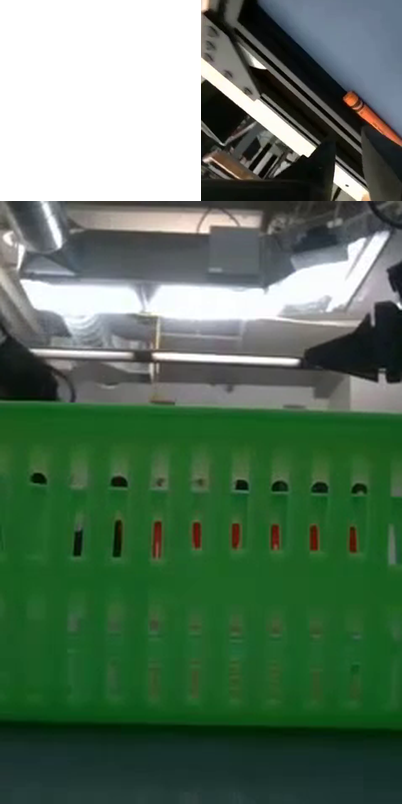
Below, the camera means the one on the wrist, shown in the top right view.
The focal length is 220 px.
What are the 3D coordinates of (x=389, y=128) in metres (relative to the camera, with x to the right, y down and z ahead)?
(0.062, 0.020, 0.152)

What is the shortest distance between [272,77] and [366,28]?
0.09 meters

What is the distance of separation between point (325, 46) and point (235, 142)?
145.5 centimetres

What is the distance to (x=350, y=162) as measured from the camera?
0.20 metres

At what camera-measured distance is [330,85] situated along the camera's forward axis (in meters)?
0.15

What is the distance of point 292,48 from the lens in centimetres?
14.0

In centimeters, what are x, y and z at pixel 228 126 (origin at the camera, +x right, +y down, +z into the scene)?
(-67.4, 24.7, 216.2)

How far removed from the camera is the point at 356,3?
9.8cm

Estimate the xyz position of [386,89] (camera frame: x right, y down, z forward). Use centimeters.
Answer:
(5.1, -0.7, 12.8)

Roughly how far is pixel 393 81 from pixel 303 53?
0.06 metres

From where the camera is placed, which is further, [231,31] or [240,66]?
[240,66]

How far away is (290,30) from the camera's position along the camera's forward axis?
136 mm

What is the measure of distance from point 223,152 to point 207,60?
48.78 inches

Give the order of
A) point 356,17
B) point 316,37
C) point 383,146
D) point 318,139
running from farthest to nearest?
1. point 318,139
2. point 316,37
3. point 356,17
4. point 383,146

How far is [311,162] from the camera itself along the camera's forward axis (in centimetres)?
7.1

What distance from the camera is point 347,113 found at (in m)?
0.15

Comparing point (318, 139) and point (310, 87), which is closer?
point (310, 87)

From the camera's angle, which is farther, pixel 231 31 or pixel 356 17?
pixel 231 31

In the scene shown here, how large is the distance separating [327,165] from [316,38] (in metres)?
0.08

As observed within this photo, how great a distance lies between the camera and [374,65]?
119mm

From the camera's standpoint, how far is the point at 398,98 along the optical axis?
12.7cm

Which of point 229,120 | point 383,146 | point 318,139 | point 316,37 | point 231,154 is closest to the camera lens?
point 383,146

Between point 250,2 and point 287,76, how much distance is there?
1.94 inches
